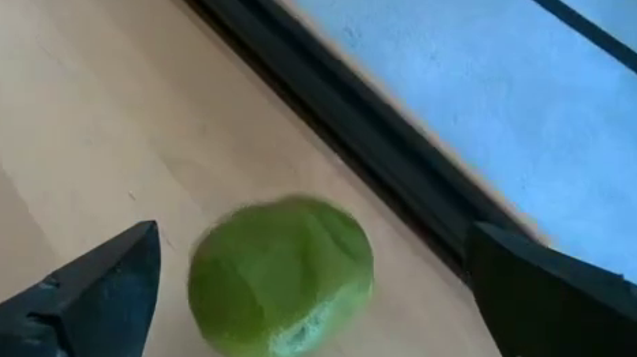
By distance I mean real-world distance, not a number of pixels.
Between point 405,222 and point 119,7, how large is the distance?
14.7 cm

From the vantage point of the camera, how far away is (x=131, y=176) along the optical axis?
0.15m

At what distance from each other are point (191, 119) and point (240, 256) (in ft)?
0.25

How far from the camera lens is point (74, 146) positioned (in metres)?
0.15

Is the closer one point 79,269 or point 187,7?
point 79,269

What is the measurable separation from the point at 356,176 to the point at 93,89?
4.21 inches

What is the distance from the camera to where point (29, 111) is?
0.16 meters

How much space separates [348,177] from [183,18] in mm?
98

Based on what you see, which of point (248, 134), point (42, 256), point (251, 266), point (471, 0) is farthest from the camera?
point (471, 0)

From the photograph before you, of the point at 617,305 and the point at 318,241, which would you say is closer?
the point at 617,305

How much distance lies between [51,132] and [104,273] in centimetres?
11.2

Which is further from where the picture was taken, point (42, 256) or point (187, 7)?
point (187, 7)

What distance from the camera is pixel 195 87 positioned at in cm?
17.0

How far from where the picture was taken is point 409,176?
6.17 inches

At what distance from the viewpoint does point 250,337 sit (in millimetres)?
107

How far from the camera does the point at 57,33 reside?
17.2 centimetres

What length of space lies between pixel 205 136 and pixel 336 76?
0.05 meters

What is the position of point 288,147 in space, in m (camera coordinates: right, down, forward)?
(-0.012, -0.012, 0.166)

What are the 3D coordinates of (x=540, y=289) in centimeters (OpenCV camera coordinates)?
(4.0, 2.0, 8.5)

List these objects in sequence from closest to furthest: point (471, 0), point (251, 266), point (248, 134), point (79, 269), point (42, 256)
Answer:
1. point (79, 269)
2. point (251, 266)
3. point (42, 256)
4. point (248, 134)
5. point (471, 0)

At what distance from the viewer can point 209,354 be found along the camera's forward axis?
13.5 cm

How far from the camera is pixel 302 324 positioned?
0.11 metres

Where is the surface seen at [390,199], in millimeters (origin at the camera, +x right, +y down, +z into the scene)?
(25, 7, 162)
